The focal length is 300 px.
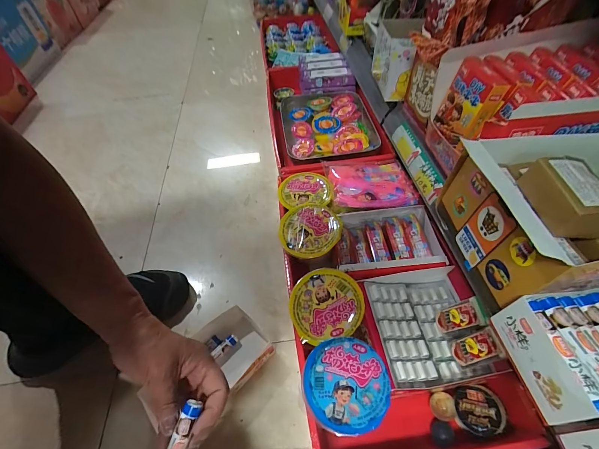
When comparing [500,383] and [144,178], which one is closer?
[500,383]

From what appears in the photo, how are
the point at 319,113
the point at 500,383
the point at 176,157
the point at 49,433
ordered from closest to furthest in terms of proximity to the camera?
the point at 500,383
the point at 49,433
the point at 319,113
the point at 176,157

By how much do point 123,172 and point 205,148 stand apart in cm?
21.8

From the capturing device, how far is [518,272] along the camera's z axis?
0.242 m

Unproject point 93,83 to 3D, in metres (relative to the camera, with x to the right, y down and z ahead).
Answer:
(-0.813, -0.557, 1.170)

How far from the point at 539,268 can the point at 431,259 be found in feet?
0.575

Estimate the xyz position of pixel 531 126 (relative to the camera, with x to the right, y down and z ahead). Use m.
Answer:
(0.221, -0.094, 0.282)

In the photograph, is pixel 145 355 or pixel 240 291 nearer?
pixel 145 355

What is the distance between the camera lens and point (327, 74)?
76.1 centimetres

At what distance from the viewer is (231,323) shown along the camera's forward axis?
46.7 centimetres

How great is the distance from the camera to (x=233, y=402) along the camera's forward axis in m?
0.415

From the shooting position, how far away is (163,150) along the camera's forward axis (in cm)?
84.2

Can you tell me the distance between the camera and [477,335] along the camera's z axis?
33.7 centimetres

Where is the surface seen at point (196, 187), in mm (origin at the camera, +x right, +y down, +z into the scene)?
(-248, -88, 715)

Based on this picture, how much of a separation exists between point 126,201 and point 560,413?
812 mm

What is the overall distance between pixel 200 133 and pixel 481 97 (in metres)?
0.756

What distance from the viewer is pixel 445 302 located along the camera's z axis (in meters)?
0.406

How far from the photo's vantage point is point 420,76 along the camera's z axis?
451mm

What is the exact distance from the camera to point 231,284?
21.31 inches

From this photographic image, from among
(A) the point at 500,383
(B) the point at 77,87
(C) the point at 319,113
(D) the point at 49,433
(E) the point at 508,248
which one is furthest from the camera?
(B) the point at 77,87

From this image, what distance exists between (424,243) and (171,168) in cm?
65.0

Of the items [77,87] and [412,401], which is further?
[77,87]

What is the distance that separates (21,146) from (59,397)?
1.266 feet
